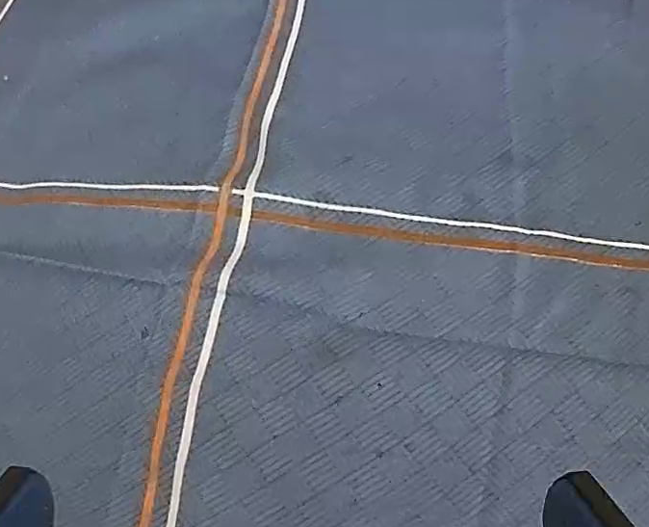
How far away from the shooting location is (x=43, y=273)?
8.61 inches

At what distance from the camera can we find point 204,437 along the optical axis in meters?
0.184

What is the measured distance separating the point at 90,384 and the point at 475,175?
0.162 meters

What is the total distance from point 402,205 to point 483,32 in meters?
0.103

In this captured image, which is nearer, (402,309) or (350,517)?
(350,517)

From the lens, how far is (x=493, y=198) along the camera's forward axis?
21.4cm

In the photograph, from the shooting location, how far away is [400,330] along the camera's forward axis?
0.195m

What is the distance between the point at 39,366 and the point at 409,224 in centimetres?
14.7

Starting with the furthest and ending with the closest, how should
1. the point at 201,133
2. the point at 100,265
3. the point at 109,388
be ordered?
the point at 201,133 → the point at 100,265 → the point at 109,388

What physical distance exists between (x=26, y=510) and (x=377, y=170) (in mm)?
174

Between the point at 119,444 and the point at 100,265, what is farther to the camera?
the point at 100,265

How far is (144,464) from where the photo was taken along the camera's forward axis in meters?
0.181

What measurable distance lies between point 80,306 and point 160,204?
0.051 meters

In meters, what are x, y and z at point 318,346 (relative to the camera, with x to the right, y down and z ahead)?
(-0.002, 0.027, 0.195)

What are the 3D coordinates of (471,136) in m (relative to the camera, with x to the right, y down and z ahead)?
(0.059, -0.051, 0.227)

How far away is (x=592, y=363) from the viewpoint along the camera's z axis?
0.182 meters

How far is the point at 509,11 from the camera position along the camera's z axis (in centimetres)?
25.6

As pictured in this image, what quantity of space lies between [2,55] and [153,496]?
0.264m

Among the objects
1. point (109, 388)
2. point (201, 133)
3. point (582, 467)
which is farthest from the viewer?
point (201, 133)

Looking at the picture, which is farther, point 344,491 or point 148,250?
point 148,250

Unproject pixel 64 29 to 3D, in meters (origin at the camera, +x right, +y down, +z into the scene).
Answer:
(-0.144, -0.134, 0.292)

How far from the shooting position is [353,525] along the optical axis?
167 mm

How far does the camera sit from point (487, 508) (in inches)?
6.51
